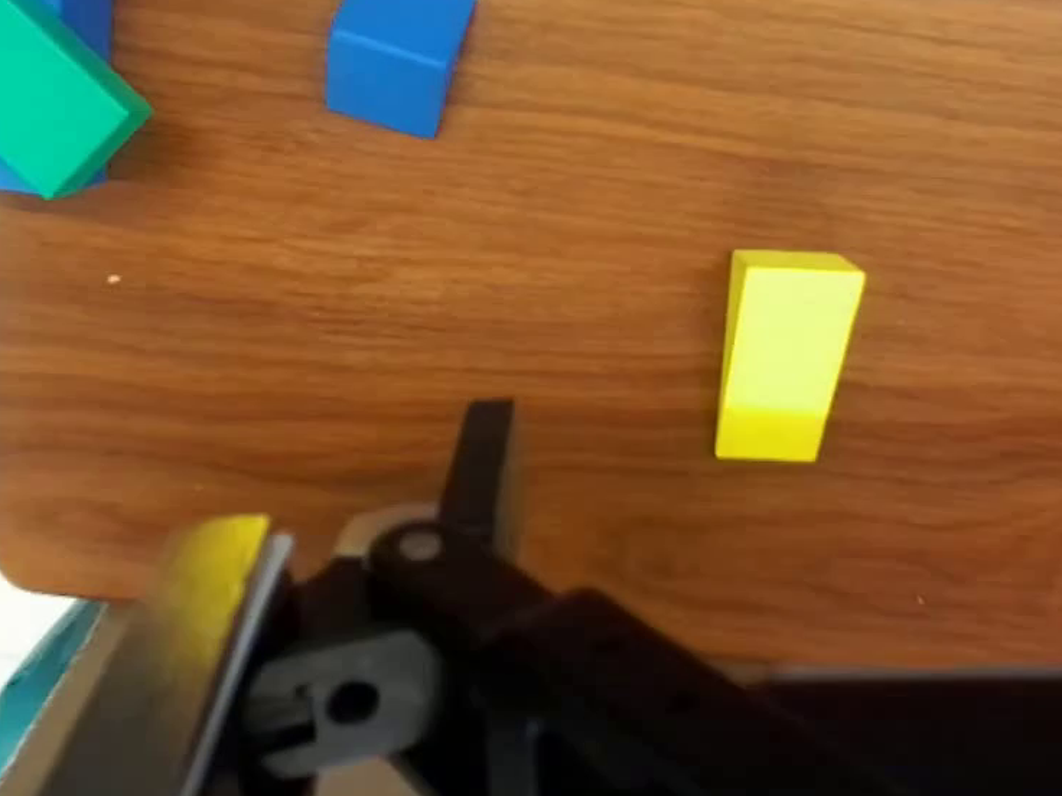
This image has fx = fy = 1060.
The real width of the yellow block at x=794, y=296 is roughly 3.0 cm.
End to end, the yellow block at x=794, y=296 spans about 5.7 cm.
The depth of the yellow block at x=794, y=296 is 26.6 cm.
